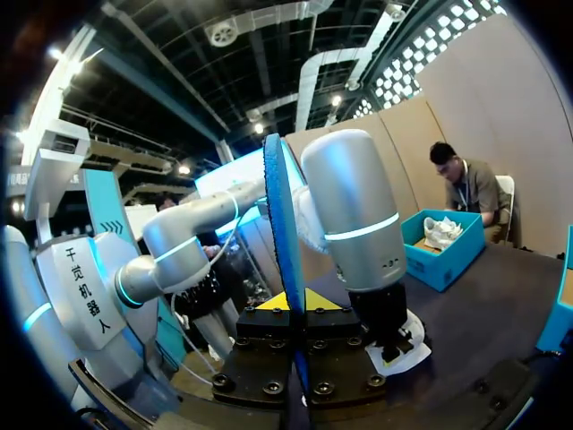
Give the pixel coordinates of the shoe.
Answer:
(414, 359)

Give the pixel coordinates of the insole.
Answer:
[279, 243]

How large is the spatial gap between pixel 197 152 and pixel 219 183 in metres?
4.384

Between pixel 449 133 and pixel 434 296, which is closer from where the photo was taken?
pixel 434 296

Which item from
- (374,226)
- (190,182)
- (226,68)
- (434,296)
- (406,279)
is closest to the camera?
(374,226)

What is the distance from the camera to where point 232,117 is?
4.639 meters

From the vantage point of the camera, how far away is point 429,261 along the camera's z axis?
1.550 feet

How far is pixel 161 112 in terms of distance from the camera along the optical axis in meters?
2.716

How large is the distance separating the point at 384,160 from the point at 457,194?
136.3cm

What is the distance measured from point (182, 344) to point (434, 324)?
2814 millimetres

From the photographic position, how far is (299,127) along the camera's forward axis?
5.868 meters

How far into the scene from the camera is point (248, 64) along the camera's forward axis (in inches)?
112.00

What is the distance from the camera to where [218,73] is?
106.23 inches

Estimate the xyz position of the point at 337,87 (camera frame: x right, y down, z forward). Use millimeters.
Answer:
(1203, -4147, 4730)

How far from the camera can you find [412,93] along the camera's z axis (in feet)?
10.242

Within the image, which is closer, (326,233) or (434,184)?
(326,233)

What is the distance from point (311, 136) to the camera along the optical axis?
2.065m

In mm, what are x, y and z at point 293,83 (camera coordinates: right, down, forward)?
(-166, -3695, 4130)

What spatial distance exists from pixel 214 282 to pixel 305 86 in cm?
476.3
